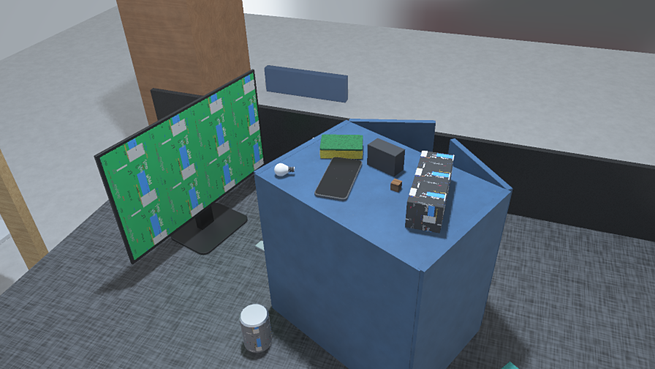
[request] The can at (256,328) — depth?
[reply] 1.28 m
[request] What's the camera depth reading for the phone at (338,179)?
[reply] 1.15 m
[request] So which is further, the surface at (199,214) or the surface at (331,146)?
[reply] the surface at (199,214)
